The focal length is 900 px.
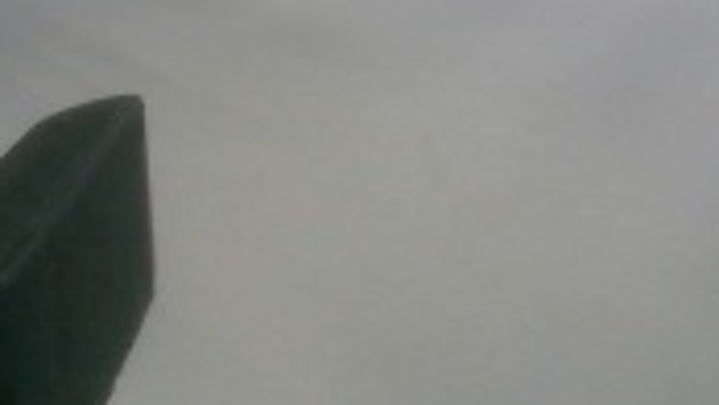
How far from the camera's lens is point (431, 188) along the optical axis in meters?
0.246

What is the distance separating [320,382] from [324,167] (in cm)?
7.2

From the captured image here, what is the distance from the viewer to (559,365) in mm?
199

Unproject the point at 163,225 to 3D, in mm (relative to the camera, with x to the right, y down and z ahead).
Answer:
(-55, 6, 253)

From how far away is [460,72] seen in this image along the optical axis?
28.0 cm

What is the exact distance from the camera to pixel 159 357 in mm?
220

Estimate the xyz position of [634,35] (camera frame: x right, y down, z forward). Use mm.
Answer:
(87, -53, 279)

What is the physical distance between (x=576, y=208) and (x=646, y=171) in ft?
0.075

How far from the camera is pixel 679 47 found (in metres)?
0.271

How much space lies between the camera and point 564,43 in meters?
0.283

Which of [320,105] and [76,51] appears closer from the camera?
[320,105]

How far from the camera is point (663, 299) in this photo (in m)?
0.207

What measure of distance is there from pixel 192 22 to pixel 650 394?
213 millimetres

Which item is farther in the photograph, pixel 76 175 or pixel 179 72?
pixel 179 72

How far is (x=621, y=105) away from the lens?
257mm

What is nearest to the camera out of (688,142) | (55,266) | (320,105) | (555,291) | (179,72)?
(55,266)

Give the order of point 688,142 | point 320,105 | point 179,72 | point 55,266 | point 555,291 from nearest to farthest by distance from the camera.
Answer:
1. point 55,266
2. point 555,291
3. point 688,142
4. point 320,105
5. point 179,72

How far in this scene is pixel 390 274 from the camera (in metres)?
0.226

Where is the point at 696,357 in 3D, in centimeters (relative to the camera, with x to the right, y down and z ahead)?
(7.2, 3.2, 19.5)

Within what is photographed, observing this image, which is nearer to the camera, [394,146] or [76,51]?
[394,146]

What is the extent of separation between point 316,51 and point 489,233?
0.343 ft

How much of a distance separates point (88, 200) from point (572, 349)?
0.464ft
